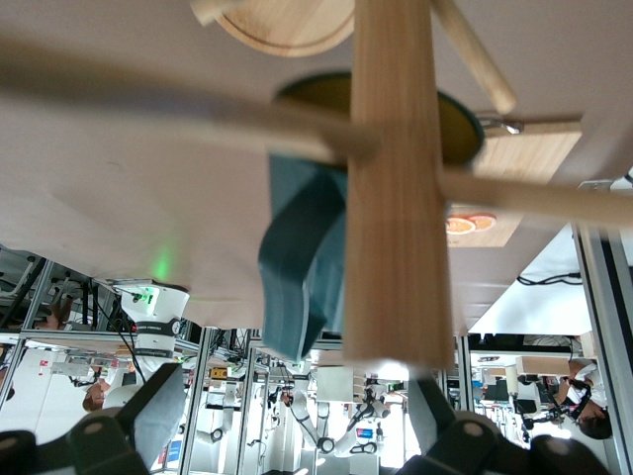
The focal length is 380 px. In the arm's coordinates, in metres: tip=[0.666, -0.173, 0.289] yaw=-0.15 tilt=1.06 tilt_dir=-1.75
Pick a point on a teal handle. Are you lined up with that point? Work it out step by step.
Teal handle: pixel (298, 268)
Where the gripper would land if lowered vertically: (297, 360)
Error right in the picture ≈ 0.002 m
Error up in the picture ≈ 0.043 m
Picture right, in the arm's axes = (cos(yaw), sin(yaw)) = (cos(-0.15), sin(-0.15)) = (0.989, -0.149)
Picture up, in the arm's axes = (-sin(yaw), cos(yaw)) = (0.149, 0.989)
Move = error right * picture right + error up * picture up = 0.002 * (0.989, -0.149) + 0.043 * (0.149, 0.989) = (0.008, 0.042) m
Goal = tip + move = (0.666, -0.173) + (0.008, 0.042) = (0.674, -0.131) m
Length of the move = sqrt(0.008^2 + 0.042^2) = 0.043 m
Lined up (within 0.02 m)? 0.043 >= 0.02, so no
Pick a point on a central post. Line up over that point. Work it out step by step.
Central post: pixel (396, 178)
Where the gripper would land if lowered vertically: (297, 360)
Error right in the picture ≈ 0.030 m
Error up in the picture ≈ 0.092 m
Picture right, in the arm's axes = (cos(yaw), sin(yaw)) = (cos(-0.15), sin(-0.15)) = (0.989, -0.149)
Picture up, in the arm's axes = (-sin(yaw), cos(yaw)) = (0.149, 0.989)
Move = error right * picture right + error up * picture up = 0.030 * (0.989, -0.149) + 0.092 * (0.149, 0.989) = (0.043, 0.087) m
Goal = tip + move = (0.666, -0.173) + (0.043, 0.087) = (0.709, -0.086) m
Length of the move = sqrt(0.043^2 + 0.087^2) = 0.097 m
Lined up already (within 0.02 m)? 0.097 >= 0.02, so no
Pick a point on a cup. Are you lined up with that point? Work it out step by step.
Cup: pixel (302, 237)
Where the gripper would land if lowered vertically: (297, 360)
Error right in the picture ≈ 0.003 m
Error up in the picture ≈ 0.049 m
Picture right, in the arm's axes = (cos(yaw), sin(yaw)) = (cos(-0.15), sin(-0.15)) = (0.989, -0.149)
Picture up, in the arm's axes = (-sin(yaw), cos(yaw)) = (0.149, 0.989)
Move = error right * picture right + error up * picture up = 0.003 * (0.989, -0.149) + 0.049 * (0.149, 0.989) = (0.010, 0.048) m
Goal = tip + move = (0.666, -0.173) + (0.010, 0.048) = (0.676, -0.125) m
Length of the move = sqrt(0.010^2 + 0.048^2) = 0.049 m
Lined up (within 0.02 m)? 0.049 >= 0.02, so no
